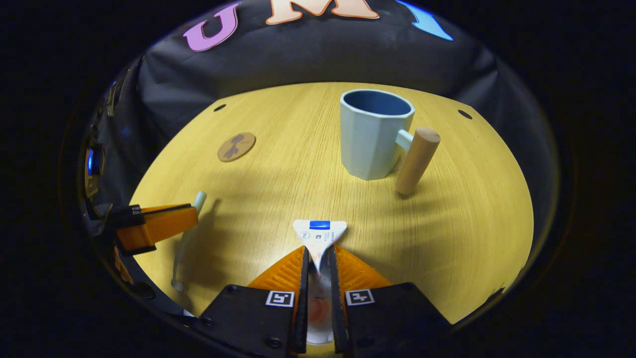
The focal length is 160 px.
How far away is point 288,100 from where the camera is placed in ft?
1.219

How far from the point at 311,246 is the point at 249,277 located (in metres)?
0.097

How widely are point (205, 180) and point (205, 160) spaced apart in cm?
6.6

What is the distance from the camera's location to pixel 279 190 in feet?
0.689

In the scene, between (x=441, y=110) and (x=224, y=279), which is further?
(x=441, y=110)

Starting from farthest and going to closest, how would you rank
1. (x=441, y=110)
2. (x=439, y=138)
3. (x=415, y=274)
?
(x=441, y=110) > (x=415, y=274) > (x=439, y=138)

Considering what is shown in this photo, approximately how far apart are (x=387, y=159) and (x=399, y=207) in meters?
0.067

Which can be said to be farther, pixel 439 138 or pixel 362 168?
pixel 362 168

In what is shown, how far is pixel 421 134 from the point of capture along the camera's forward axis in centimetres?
10.1

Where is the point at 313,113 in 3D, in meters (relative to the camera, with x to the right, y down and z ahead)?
(-0.011, -0.173, 0.313)

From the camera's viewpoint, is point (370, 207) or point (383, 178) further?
point (383, 178)

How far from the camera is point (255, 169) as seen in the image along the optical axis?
0.238 m

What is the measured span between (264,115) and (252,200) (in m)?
0.256

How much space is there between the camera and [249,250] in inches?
6.47

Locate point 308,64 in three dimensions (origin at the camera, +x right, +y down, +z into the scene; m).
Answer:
(-0.031, -0.442, 0.379)

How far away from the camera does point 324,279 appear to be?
11.7cm

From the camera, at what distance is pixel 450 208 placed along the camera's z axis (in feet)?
0.516

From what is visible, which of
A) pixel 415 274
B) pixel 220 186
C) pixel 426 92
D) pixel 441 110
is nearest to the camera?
pixel 415 274

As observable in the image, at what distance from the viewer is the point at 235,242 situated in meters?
0.172

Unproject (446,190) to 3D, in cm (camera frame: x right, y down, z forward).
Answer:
(18.4, 1.1, 17.3)

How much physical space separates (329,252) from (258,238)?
0.300 ft

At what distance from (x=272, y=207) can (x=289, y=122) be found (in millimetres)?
207

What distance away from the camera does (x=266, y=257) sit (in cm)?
15.8
